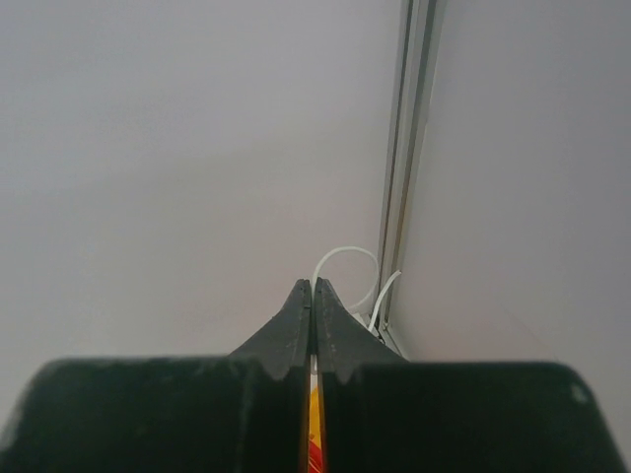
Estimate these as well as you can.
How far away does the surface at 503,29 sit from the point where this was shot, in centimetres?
About 32.0 cm.
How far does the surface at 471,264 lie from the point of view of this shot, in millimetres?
That's 445 mm.
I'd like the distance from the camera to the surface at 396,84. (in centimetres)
The depth is 43.9 cm.
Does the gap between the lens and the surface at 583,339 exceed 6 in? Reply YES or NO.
YES
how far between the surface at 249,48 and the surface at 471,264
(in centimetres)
About 33.0 cm.
